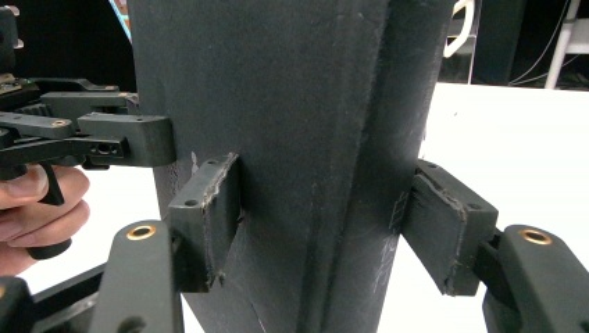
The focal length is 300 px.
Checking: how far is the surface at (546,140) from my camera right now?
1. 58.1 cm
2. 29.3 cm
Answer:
2
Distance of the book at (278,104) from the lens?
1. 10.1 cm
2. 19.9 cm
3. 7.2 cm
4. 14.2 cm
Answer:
3
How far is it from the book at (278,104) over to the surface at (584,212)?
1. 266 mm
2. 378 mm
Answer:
1
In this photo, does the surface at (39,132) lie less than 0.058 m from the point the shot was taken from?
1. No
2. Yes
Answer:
1
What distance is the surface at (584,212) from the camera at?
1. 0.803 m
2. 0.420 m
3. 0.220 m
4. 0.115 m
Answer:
3
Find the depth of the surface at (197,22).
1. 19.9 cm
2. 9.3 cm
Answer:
2
